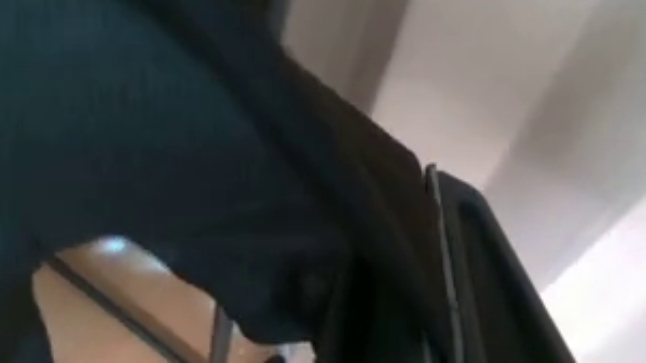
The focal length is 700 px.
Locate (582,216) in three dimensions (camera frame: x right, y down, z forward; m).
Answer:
(0.225, 0.031, 0.579)

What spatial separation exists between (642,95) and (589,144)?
0.235 feet

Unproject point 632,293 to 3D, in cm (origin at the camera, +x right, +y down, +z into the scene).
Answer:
(29.3, 10.6, 62.5)

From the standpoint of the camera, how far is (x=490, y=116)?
2.095 ft

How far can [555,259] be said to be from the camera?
24.55 inches

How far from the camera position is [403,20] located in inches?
22.45

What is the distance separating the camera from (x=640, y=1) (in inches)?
19.10

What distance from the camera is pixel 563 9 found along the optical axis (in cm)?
53.8

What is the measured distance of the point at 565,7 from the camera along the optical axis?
21.09 inches

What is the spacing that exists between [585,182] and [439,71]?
0.518ft

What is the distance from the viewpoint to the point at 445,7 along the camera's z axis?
55.0cm

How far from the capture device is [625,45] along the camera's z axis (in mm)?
504

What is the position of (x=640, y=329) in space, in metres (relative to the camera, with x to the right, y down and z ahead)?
(0.313, 0.146, 0.645)

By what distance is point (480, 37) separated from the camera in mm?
569
